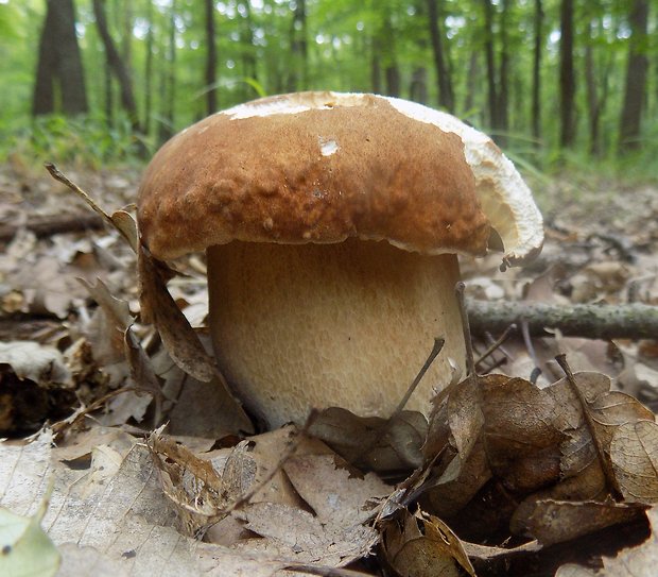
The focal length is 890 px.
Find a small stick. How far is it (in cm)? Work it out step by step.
Position in the image: (591, 429)
Edges: (561, 354), (619, 498)
Apparent size = sqrt((619 - 561)^2 + (498 - 354)^2) = 155 px
True size: about 3.5 cm
Depth = focal length * true size / apparent size = 890 * 3.5 / 155 = 20.1 cm
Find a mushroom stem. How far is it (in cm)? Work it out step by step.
Position in the image: (331, 324)
Edges: (210, 322), (461, 331)
Apparent size = sqrt((461 - 210)^2 + (331 - 322)^2) = 251 px
True size: about 7.0 cm
Depth = focal length * true size / apparent size = 890 * 7.0 / 251 = 24.8 cm
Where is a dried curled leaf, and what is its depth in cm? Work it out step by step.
Position in the image: (373, 438)
Edges: (309, 428), (420, 446)
Apparent size = sqrt((420 - 309)^2 + (446 - 428)^2) = 112 px
True size: about 3.0 cm
Depth = focal length * true size / apparent size = 890 * 3.0 / 112 = 23.8 cm
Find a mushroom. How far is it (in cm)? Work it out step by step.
Position in the image: (335, 242)
Edges: (141, 236), (539, 249)
Apparent size = sqrt((539 - 141)^2 + (249 - 236)^2) = 398 px
True size: about 10.9 cm
Depth = focal length * true size / apparent size = 890 * 10.9 / 398 = 24.4 cm
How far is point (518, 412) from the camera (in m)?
0.206
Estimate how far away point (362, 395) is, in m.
0.244
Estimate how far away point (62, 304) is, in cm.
33.7
